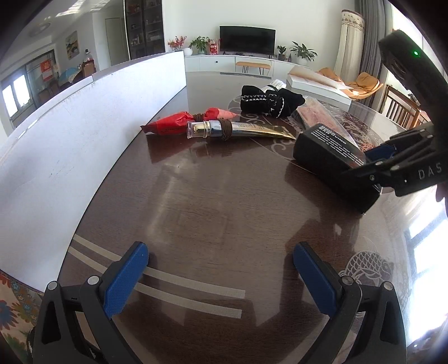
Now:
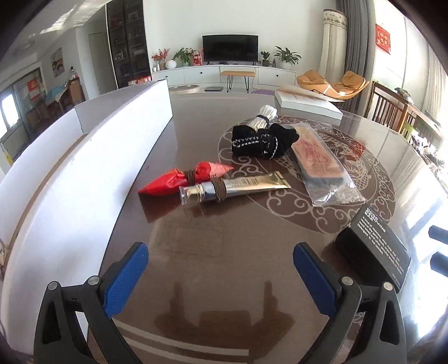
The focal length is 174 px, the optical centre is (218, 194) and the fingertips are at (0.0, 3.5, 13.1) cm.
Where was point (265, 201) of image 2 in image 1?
[270, 145]
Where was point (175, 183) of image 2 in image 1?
[184, 122]
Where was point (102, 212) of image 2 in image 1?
[108, 141]
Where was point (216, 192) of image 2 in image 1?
[222, 128]
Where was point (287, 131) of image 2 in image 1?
[294, 95]
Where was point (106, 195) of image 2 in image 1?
[114, 127]
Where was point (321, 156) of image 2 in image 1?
[326, 122]
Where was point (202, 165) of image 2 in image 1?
[211, 110]
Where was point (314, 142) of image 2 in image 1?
[320, 111]
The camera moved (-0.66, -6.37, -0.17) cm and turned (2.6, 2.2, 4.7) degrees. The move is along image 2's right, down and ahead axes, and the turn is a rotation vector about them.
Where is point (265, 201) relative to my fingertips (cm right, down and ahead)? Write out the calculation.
In image 1: (270, 145)
Lens distortion: too large to triangulate
Estimated depth: about 20.7 cm
Right of the camera = (x - centre x) * depth / focal length = (265 - 218) * 20.7 / 174 = 5.6 cm
Down from the camera = (y - centre y) * depth / focal length = (201 - 194) * 20.7 / 174 = 0.8 cm
From the fingertips = (right, down, depth) - fingertips = (5.6, 0.8, 20.7) - (0.0, 3.5, 13.1) = (5.6, -2.7, 7.6) cm
Between the fingers? no
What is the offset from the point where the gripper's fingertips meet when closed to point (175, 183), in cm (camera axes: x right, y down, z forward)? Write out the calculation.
In image 1: (184, 122)
Lens distortion: too large to triangulate
Estimated depth: about 20.5 cm
Right of the camera = (x - centre x) * depth / focal length = (175 - 218) * 20.5 / 174 = -5.1 cm
Down from the camera = (y - centre y) * depth / focal length = (183 - 194) * 20.5 / 174 = -1.3 cm
From the fingertips = (right, down, depth) - fingertips = (-5.1, -1.3, 20.5) - (0.0, 3.5, 13.1) = (-5.1, -4.8, 7.4) cm
Between the fingers? no
